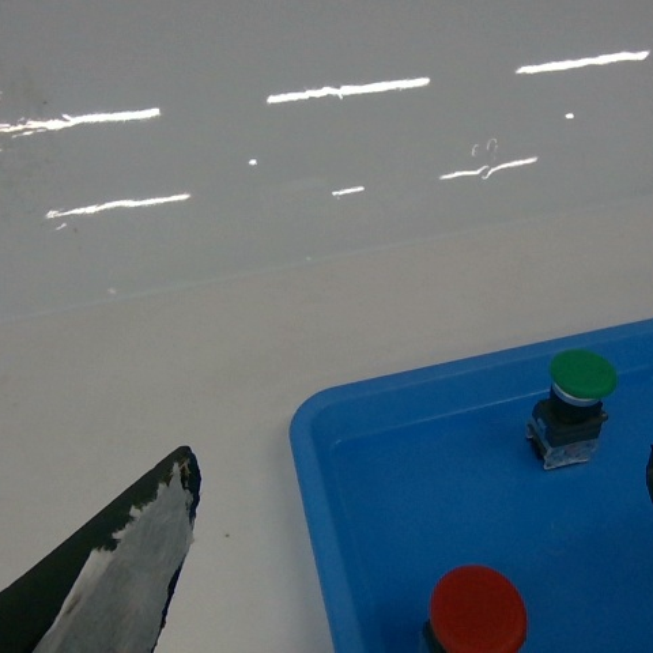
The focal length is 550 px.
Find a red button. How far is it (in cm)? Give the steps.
Pixel: (478, 610)
Edge pixels: (430, 608), (525, 608)
Apparent span = 525 - 430 = 95 px
Actual span ≈ 3.7 cm
Distance from the camera = focal length × actual span / apparent span = 550 × 3.7 / 95 = 21.4 cm
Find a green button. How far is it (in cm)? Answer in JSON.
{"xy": [582, 374], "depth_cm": 31.1}
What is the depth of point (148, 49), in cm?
46.3
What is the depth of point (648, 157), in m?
0.645
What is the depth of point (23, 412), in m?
0.401
